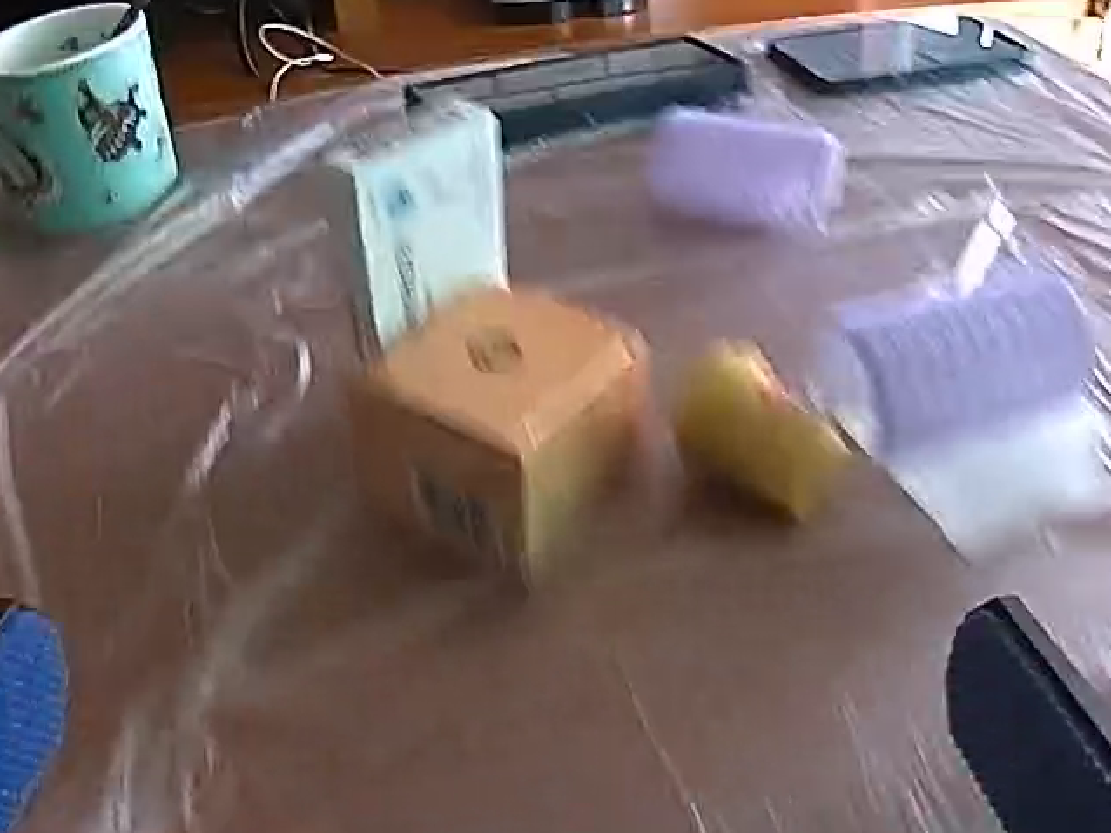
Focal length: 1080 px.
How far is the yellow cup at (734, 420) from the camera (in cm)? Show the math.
True size ≈ 5.3 cm
Edge pixels: (685, 370), (821, 510)
Size in the image = √((821 − 685)² + (510 − 370)²) = 195 px
Depth = focal length × true size ÷ size in the image = 1080 × 5.3 ÷ 195 = 29.4 cm
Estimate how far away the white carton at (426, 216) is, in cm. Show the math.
True size ≈ 5.5 cm
Edge pixels: (413, 108), (437, 304)
Size in the image = √((437 − 413)² + (304 − 108)²) = 197 px
Depth = focal length × true size ÷ size in the image = 1080 × 5.5 ÷ 197 = 30.2 cm
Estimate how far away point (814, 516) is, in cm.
28.3
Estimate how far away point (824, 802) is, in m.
0.21
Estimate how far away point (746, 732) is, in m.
0.23
